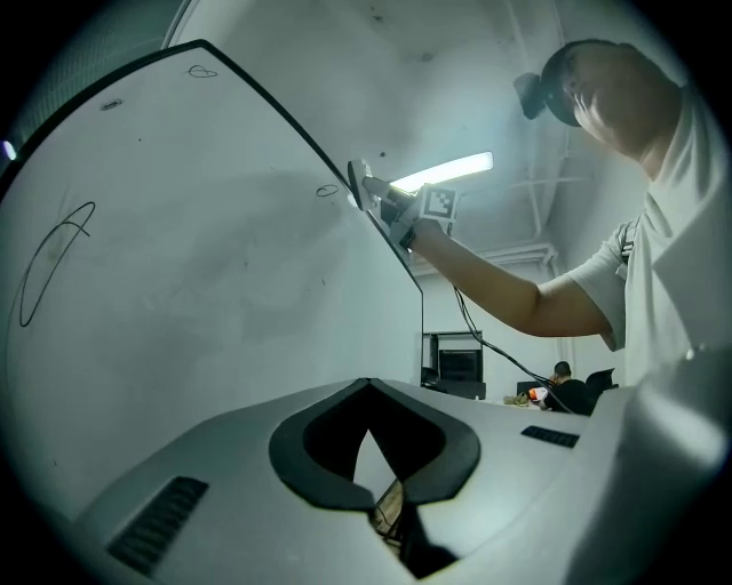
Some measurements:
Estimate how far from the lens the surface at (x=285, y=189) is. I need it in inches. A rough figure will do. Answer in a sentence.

The z-distance from the camera to the surface at (x=285, y=189) is 9 inches.

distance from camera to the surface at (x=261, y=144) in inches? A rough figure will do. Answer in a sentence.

Seen from the camera, the surface at (x=261, y=144) lies at a depth of 7 inches.

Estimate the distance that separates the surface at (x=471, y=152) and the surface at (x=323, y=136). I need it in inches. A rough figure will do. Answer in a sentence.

In the real scene, the surface at (x=471, y=152) and the surface at (x=323, y=136) are separated by 72 inches, point to point.

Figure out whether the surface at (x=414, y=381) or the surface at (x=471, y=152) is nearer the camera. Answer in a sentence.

Between the surface at (x=471, y=152) and the surface at (x=414, y=381), the one more in the foreground is the surface at (x=414, y=381).

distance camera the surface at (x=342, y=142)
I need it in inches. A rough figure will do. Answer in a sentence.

The estimated depth of the surface at (x=342, y=142) from the camera is 70 inches.

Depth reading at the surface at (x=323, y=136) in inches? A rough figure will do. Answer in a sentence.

From the viewpoint of this photo, the surface at (x=323, y=136) is 67 inches away.

